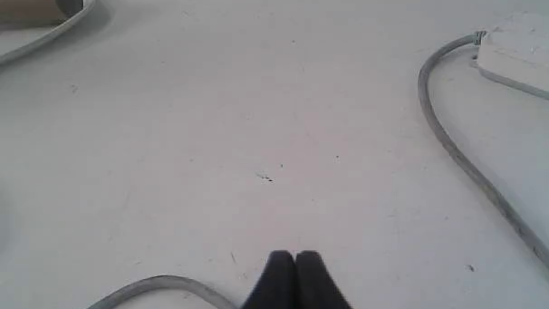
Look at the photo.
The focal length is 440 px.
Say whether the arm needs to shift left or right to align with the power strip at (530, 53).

Hmm, right.

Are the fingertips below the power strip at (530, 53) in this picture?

Yes.

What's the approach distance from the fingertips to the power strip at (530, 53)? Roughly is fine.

10 inches from the fingertips.

